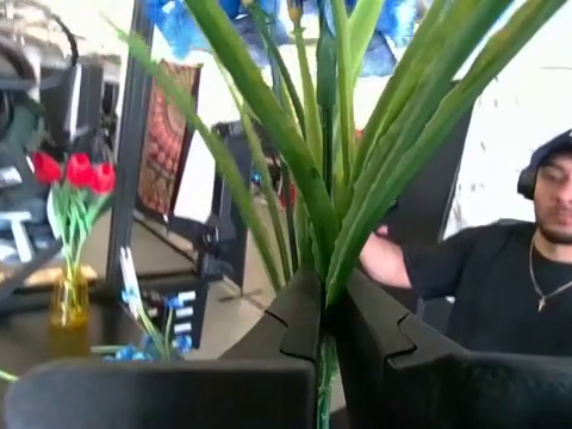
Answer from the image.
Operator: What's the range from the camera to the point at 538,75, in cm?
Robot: 199.1
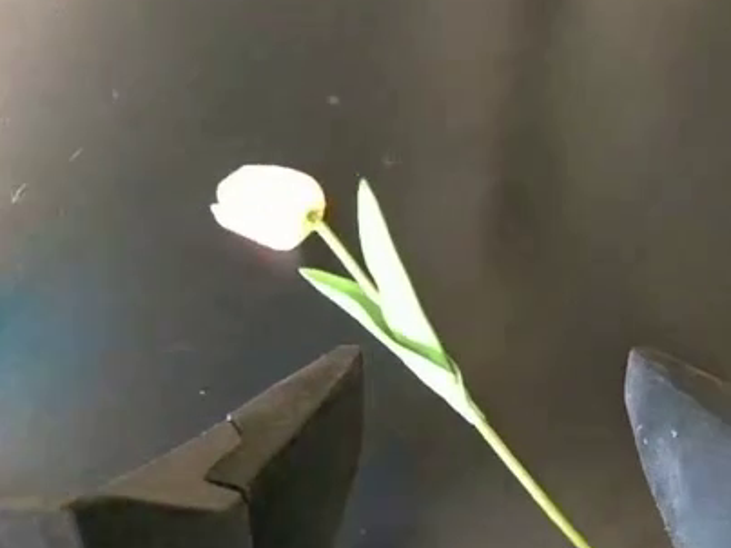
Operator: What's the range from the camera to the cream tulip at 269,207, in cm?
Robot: 27.4
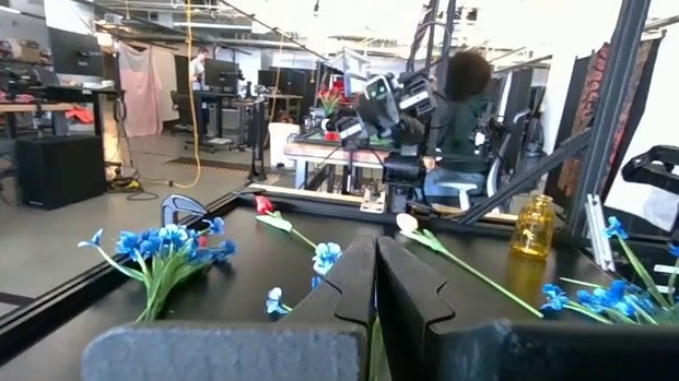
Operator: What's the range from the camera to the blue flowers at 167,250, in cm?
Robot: 48.4
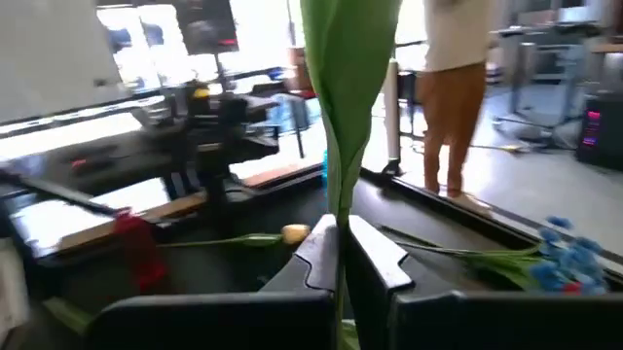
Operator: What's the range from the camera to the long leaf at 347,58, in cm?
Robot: 9.0
